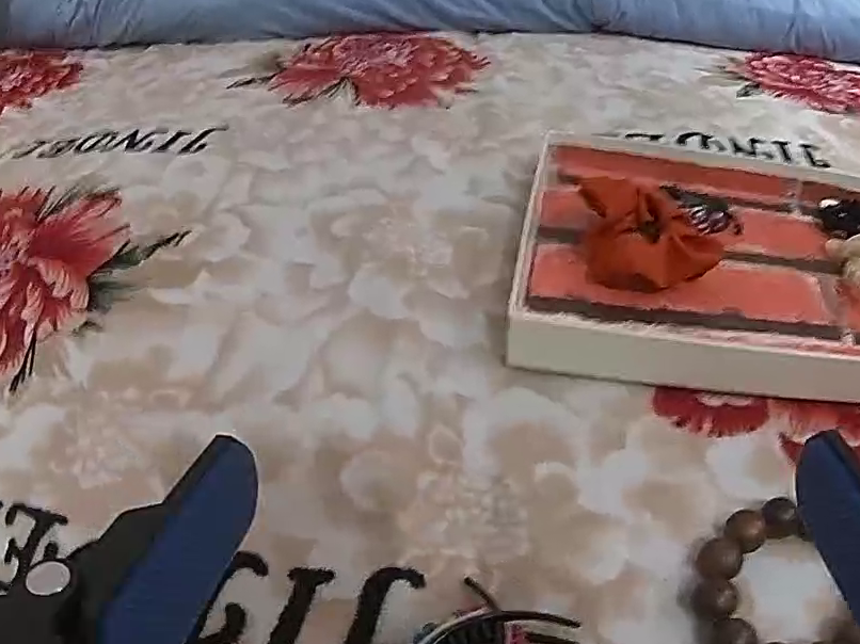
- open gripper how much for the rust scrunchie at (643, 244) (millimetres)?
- Around 86 mm, I'd say.
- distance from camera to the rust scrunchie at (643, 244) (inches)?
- 15.5 in.
